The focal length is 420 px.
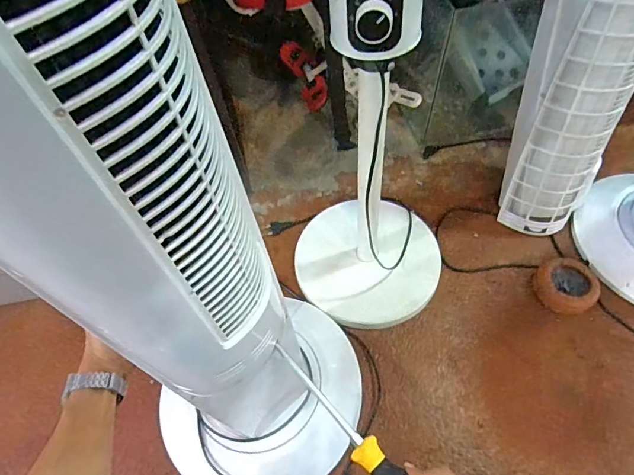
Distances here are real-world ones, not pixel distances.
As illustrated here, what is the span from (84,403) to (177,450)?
0.356 m

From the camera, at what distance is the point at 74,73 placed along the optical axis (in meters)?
0.154

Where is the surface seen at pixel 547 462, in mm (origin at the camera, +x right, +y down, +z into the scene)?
(363, 355, 662)

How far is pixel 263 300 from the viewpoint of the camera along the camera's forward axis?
0.382m

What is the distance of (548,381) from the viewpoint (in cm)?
72.8

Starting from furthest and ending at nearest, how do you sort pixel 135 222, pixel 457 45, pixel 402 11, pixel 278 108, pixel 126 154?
pixel 278 108 > pixel 457 45 > pixel 402 11 > pixel 135 222 > pixel 126 154

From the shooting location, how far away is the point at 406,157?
102.0 cm

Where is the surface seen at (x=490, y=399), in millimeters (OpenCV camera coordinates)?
(296, 277, 719)

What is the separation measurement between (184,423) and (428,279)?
1.681 ft

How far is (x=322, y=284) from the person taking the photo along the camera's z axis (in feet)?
2.709

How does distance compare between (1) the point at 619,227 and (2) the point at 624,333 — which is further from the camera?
(1) the point at 619,227

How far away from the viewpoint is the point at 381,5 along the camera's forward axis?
1.299ft

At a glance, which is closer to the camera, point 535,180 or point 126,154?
point 126,154

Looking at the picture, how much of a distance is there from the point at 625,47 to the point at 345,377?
2.146 feet

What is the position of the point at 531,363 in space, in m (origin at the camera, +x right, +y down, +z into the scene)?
(0.380, 0.224, 0.746)

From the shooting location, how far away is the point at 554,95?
688 millimetres

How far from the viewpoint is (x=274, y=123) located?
113.0 centimetres

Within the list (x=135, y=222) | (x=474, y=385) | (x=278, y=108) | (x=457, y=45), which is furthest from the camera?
(x=278, y=108)

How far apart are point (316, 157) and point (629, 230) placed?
67.8 centimetres

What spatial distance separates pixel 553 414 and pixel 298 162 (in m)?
0.735

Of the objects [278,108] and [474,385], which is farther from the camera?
[278,108]

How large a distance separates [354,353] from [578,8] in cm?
63.0

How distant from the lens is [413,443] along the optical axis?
0.682m
